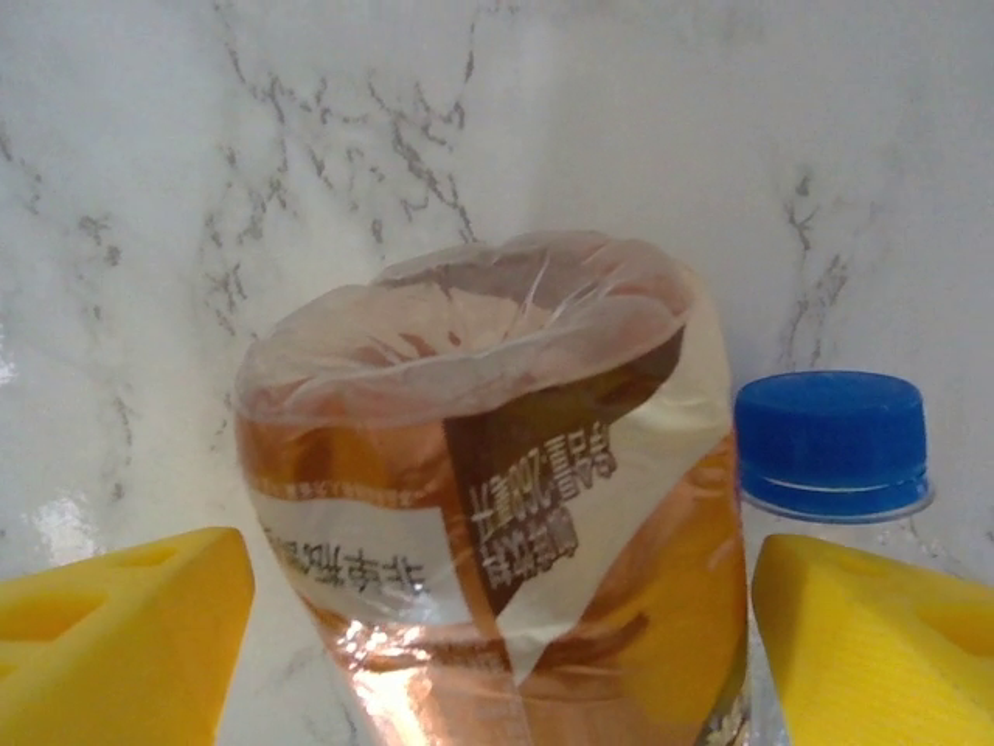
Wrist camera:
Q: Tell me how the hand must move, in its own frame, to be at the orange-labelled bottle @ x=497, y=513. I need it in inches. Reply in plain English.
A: In the tool frame, the orange-labelled bottle @ x=497, y=513 is offset from the fingertips by 0.0 in left, 1.4 in up and 1.1 in back.
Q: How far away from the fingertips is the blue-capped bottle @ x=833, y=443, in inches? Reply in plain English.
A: From the fingertips, the distance to the blue-capped bottle @ x=833, y=443 comes to 2.2 in.
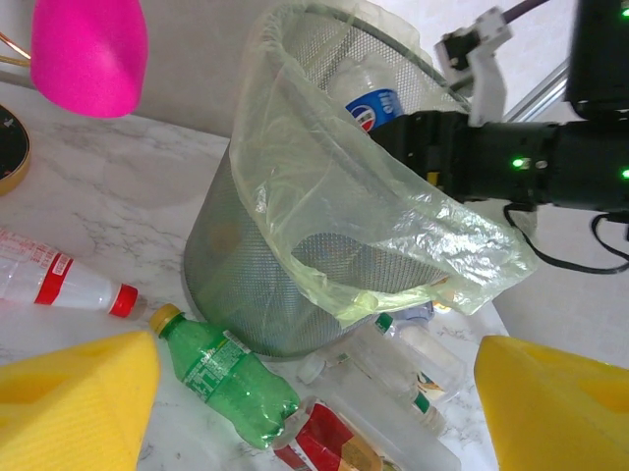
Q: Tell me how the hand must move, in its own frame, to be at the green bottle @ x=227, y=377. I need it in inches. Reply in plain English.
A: In the tool frame, the green bottle @ x=227, y=377 is offset from the fingertips by 3.2 in left, 8.1 in down and 6.4 in forward.
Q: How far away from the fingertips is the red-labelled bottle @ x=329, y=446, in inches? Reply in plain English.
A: From the fingertips, the distance to the red-labelled bottle @ x=329, y=446 comes to 11.9 in.
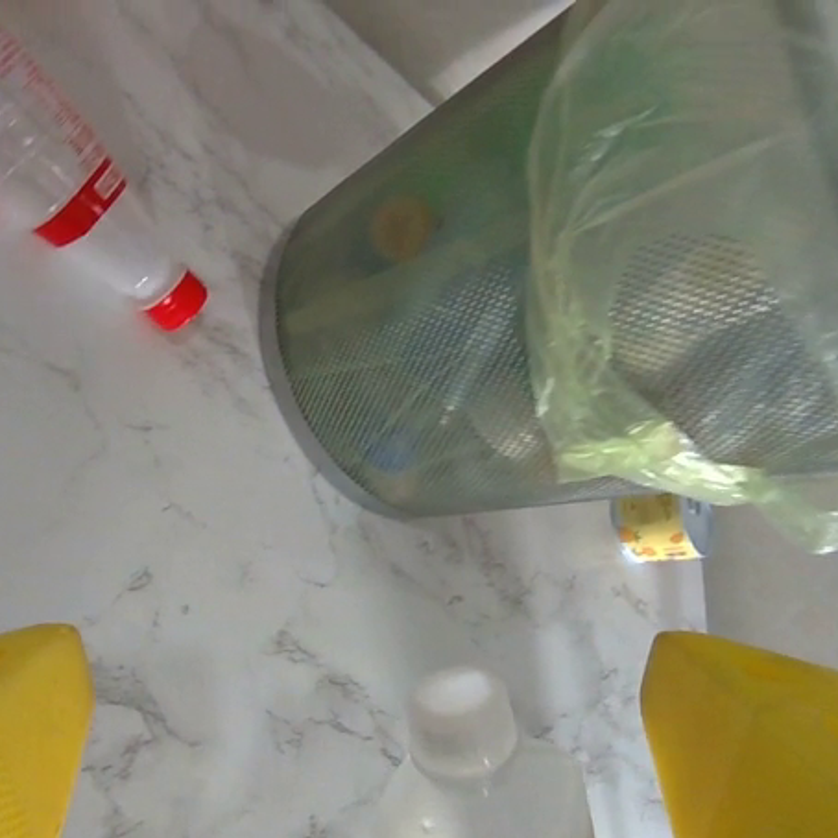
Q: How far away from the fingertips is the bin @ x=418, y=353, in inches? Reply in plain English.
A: From the fingertips, the distance to the bin @ x=418, y=353 comes to 9.9 in.
